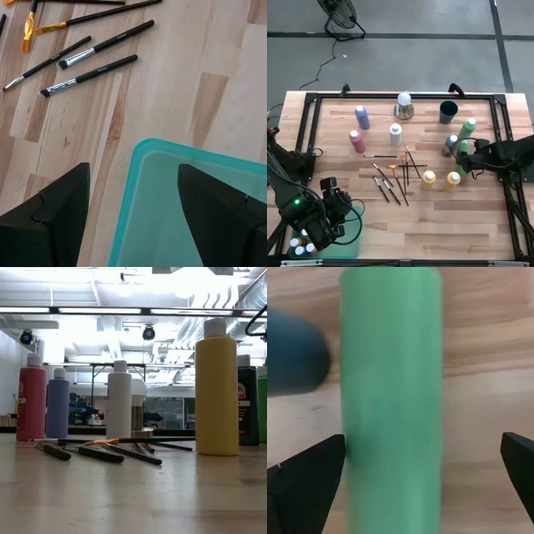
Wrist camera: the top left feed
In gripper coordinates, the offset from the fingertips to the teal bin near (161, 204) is 4.9 centimetres right, 11.7 centimetres down and 14.2 centimetres forward.
